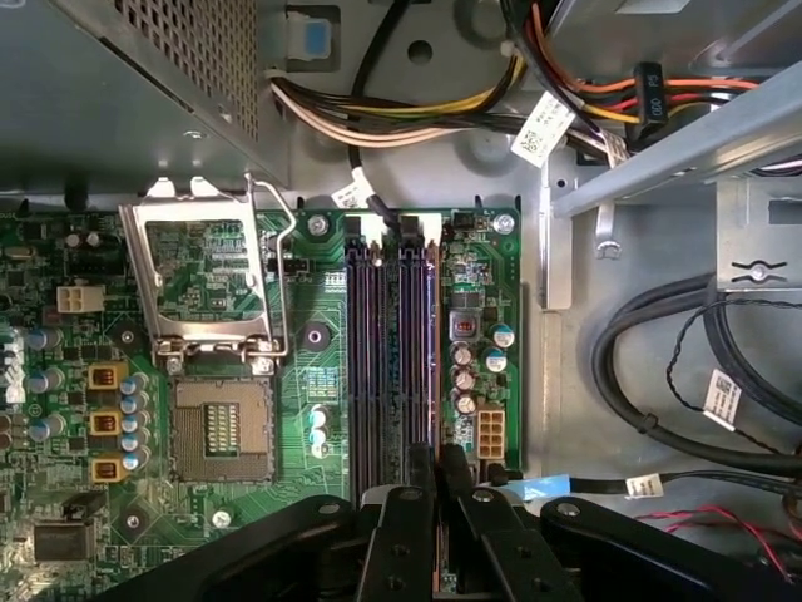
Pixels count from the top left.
further back: the open processor socket at <223, 433> or the metal drive cage at <702, 139>	The open processor socket.
the open processor socket at <223, 433> grasp width	4.0cm.
d(the open processor socket at <223, 433>, the metal drive cage at <702, 139>)	18.3cm.
